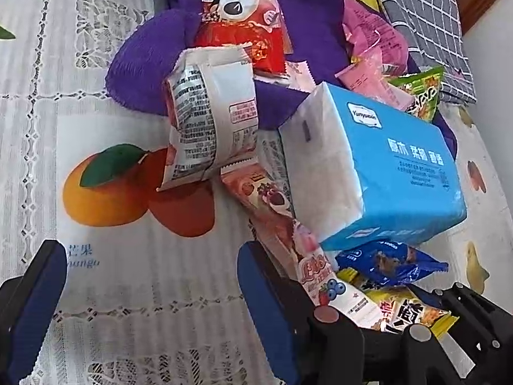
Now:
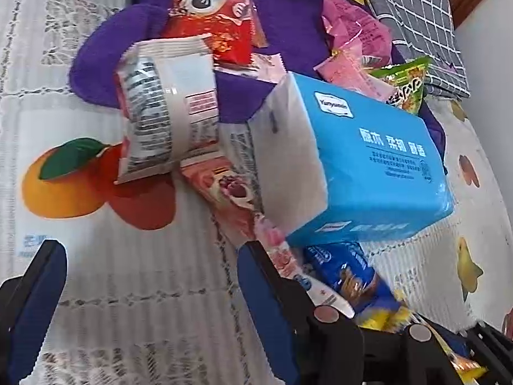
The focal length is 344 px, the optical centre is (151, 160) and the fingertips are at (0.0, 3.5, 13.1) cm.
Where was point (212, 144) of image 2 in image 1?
[249, 151]
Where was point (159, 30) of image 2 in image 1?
[193, 36]
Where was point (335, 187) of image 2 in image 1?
[368, 196]
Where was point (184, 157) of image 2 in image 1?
[224, 164]
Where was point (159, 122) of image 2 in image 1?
[204, 130]
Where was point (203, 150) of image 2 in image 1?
[240, 157]
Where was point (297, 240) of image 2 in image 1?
[331, 246]
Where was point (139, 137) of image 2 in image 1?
[185, 145]
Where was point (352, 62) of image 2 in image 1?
[373, 70]
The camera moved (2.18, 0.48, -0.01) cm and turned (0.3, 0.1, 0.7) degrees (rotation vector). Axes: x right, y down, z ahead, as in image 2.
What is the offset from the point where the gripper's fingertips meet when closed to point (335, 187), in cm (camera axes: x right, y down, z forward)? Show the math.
Same point in image 1: (368, 196)
Lens distortion: too large to triangulate
Depth by eye ~ 15.0 cm
Right of the camera ~ 9.0 cm
Down from the camera ~ 1.4 cm
From the fingertips = (right, down, depth) - fingertips = (9.0, 1.4, 15.0) - (0.0, 3.5, 13.1) = (9.0, -2.1, 1.9) cm
Between the fingers? no
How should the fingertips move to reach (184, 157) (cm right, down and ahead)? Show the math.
Same point in image 1: (224, 164)
Lens distortion: small
Without the rotation = (224, 164) rotated by (-0.3, -0.1, -0.7) degrees = (223, 165)
Disparity in x = 223 - 184 = 39 px
Pixels from centre = 223 - 151 = 72 px
Depth = (focal length * move right - pixels from centre * move ahead) / disparity = (344 * 2.18 - 72 * (-0.01)) / 39 = (749.92 - (-0.72)) / 39 = 750.64 / 39 = 19.2 cm
Right of the camera = (x - centre x) * depth / focal length = (184 - 151) * 19.2 / 344 = 1.8 cm
Down from the camera = (y - centre y) * depth / focal length = (157 - 160) * 19.2 / 344 = -0.2 cm
From the fingertips = (right, down, depth) - fingertips = (1.8, -0.2, 19.2) - (0.0, 3.5, 13.1) = (1.8, -3.7, 6.1) cm
Between the fingers? no
